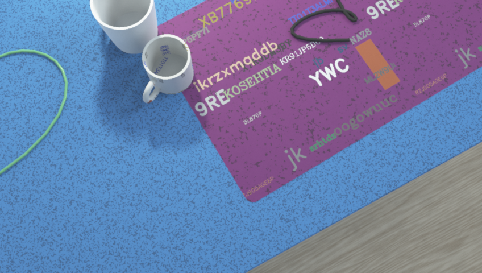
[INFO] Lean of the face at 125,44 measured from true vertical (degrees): 5 degrees
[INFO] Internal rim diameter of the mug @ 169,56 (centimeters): 7 centimetres
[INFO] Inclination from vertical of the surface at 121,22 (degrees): 90 degrees
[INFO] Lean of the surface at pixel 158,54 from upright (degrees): 1 degree
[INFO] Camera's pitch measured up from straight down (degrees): 14 degrees
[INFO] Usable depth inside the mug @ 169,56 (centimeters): 7 centimetres
